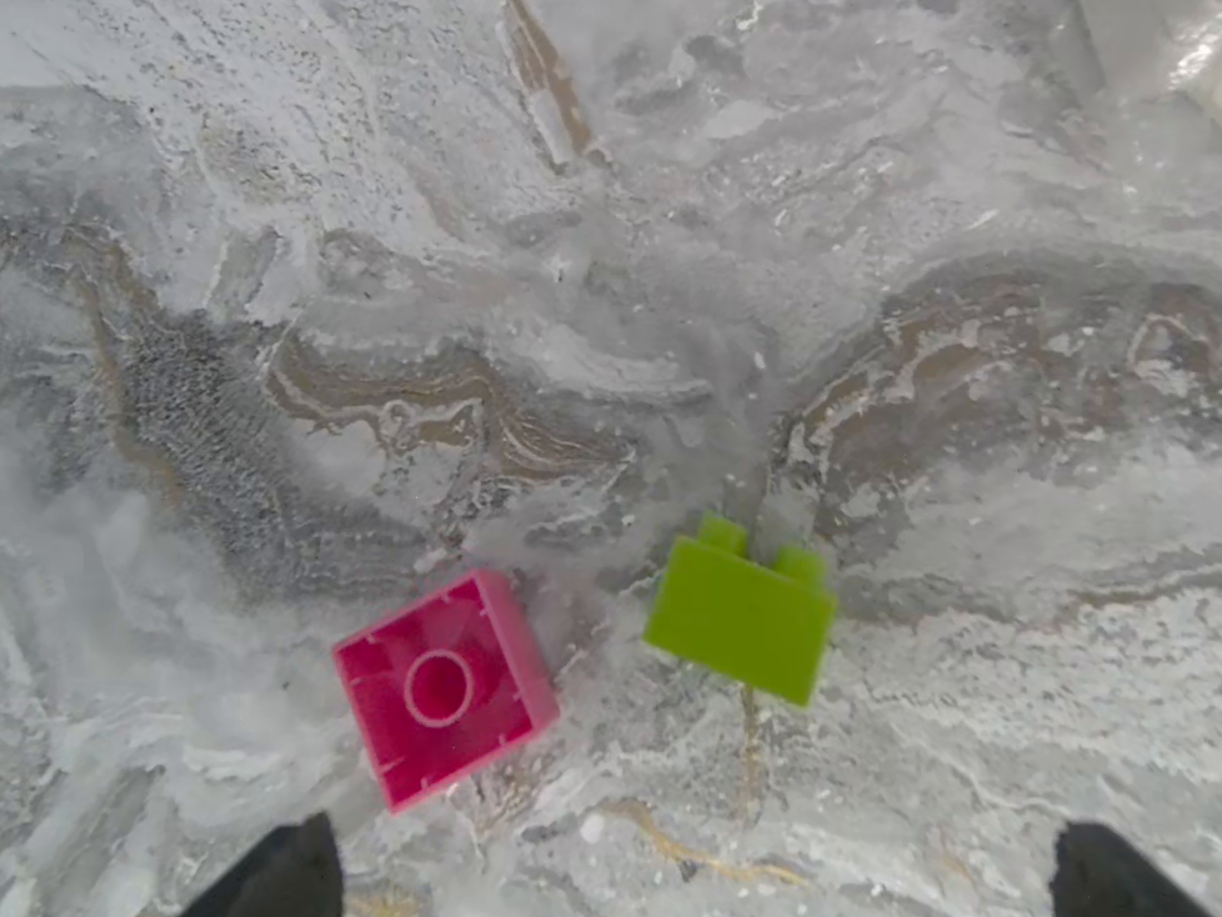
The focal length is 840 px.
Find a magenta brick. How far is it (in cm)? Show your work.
Location: (449, 685)
Edge pixels: (406, 610), (483, 763)
Size in the image = sqrt((483 - 406)**2 + (763 - 610)**2) = 171 px
Real size ~ 3.2 cm
Depth = focal length * real size / size in the image = 840 * 3.2 / 171 = 15.7 cm
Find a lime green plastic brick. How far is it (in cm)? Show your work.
Location: (740, 617)
Edge pixels: (665, 576), (826, 635)
Size in the image = sqrt((826 - 665)**2 + (635 - 576)**2) = 171 px
Real size ~ 3.0 cm
Depth = focal length * real size / size in the image = 840 * 3.0 / 171 = 14.7 cm
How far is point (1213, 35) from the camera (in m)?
0.165
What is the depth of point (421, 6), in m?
0.214
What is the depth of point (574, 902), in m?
0.173
